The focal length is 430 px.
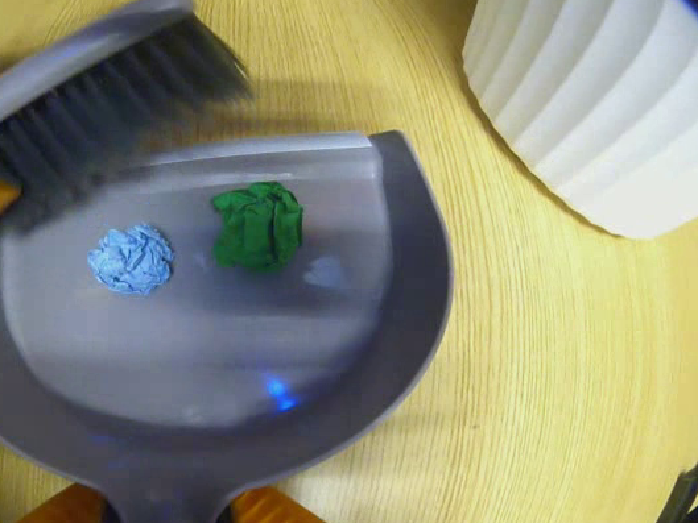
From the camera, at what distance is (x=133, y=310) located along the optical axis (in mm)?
153

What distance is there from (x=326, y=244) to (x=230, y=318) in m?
0.053

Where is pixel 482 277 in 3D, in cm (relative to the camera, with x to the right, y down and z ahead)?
(6.0, 0.7, 18.2)

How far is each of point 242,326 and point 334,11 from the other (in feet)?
0.765

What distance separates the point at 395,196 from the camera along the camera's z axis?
184 millimetres

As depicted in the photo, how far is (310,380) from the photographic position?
15.7cm

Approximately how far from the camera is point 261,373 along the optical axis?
0.154m

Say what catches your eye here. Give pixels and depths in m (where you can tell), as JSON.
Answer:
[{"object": "green paper ball", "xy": [259, 225], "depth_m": 0.166}, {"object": "grey broom", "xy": [98, 100]}, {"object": "wooden desktop", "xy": [573, 384]}, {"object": "white ribbed garbage bin", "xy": [606, 94]}, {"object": "blue paper ball", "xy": [132, 260], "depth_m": 0.155}, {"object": "grey dustpan", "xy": [217, 384], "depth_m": 0.150}]

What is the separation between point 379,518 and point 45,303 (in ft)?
0.575

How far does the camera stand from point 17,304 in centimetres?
13.8

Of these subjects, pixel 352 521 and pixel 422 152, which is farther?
pixel 422 152

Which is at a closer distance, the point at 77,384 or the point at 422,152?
the point at 77,384

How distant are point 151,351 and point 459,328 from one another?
12.7 cm

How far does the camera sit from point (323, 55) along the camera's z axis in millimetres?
217

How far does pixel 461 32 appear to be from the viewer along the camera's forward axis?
25.4 cm

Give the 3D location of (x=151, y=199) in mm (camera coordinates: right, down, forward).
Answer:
(-84, -32, 167)

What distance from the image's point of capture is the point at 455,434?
15.7 centimetres
